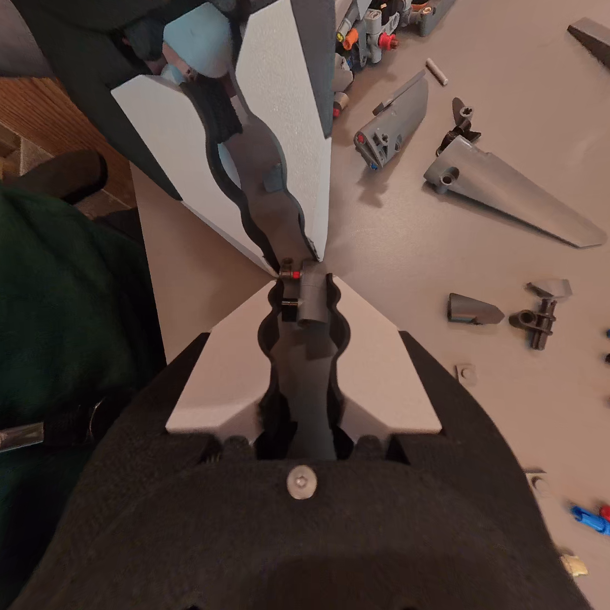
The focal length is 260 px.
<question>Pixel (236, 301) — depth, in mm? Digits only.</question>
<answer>170</answer>
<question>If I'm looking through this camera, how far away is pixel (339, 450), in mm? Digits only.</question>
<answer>132</answer>
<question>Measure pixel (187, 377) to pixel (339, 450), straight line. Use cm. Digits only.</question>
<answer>9</answer>
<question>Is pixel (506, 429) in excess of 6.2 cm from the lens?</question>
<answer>yes</answer>
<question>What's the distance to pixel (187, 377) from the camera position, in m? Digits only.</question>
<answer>0.08</answer>
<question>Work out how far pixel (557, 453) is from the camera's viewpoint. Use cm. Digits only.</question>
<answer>11</answer>
